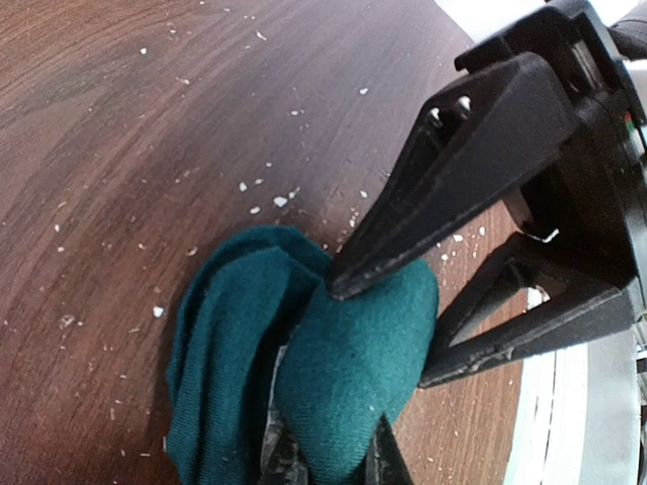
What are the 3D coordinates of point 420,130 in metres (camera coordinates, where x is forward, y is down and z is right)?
(0.105, -0.040, 0.029)

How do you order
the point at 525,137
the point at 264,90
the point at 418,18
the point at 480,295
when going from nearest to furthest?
the point at 525,137 → the point at 480,295 → the point at 264,90 → the point at 418,18

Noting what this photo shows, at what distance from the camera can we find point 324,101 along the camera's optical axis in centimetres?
16.1

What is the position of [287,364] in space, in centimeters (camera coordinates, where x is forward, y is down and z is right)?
(8.3, 2.9, -1.2)

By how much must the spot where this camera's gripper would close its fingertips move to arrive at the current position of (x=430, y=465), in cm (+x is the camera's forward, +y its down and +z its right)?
(3.2, 4.1, 4.2)

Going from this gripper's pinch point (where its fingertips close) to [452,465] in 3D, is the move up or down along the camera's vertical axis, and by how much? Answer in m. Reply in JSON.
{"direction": "down", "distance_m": 0.048}

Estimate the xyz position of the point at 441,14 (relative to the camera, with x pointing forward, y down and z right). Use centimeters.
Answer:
(37.2, -32.5, 14.8)

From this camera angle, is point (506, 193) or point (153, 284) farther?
point (153, 284)

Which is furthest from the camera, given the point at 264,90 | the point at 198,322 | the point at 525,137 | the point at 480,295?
the point at 264,90

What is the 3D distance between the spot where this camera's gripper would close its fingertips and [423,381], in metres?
0.03

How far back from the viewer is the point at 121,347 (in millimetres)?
80

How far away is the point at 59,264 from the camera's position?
0.250ft

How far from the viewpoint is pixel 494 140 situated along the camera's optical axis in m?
0.07

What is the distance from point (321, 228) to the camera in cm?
13.4

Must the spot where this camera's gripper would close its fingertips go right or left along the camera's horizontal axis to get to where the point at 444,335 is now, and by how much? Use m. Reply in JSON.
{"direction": "right", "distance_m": 0.038}

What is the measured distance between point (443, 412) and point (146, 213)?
146 millimetres

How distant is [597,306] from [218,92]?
158 mm

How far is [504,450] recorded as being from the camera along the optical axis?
15.7cm

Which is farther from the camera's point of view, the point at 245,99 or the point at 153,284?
the point at 245,99

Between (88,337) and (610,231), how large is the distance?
0.15 metres

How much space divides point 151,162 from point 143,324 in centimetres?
5.4

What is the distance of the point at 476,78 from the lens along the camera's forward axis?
77 mm

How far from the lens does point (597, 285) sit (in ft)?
0.27

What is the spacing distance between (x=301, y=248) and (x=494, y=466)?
6.29 inches

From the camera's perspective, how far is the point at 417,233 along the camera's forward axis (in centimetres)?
7.9

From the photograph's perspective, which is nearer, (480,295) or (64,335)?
(64,335)
